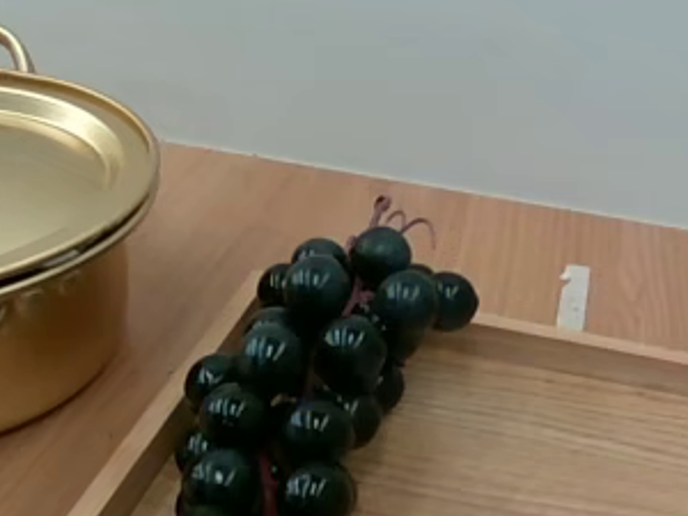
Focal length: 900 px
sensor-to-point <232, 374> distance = 10.8 in.
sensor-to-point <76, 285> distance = 11.9 in.
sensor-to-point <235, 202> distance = 18.8 in.
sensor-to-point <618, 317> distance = 15.4 in.
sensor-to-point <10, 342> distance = 11.6 in.
